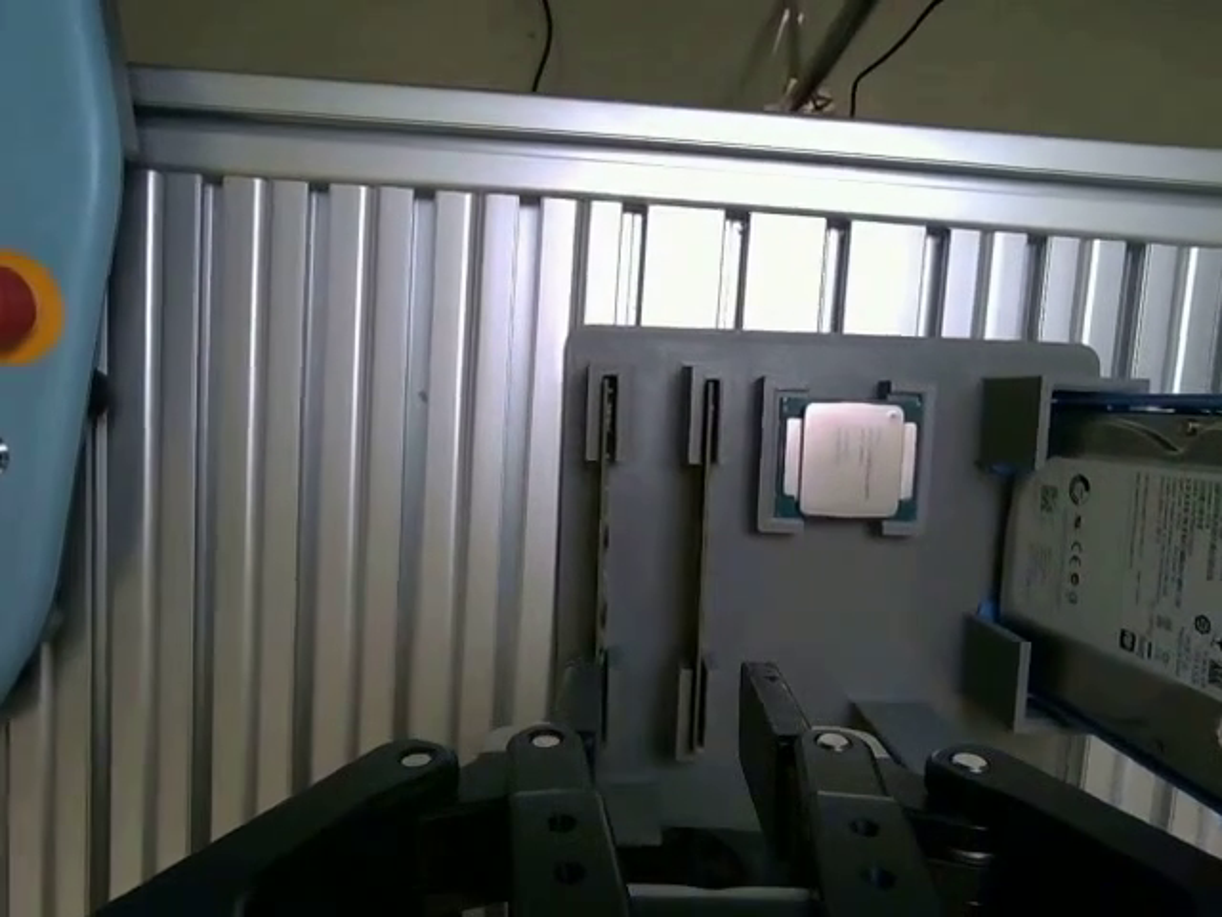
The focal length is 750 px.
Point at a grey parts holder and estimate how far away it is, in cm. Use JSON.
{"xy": [676, 591], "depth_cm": 29.1}
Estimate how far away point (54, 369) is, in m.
0.244
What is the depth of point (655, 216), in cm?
28.8
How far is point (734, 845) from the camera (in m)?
0.263
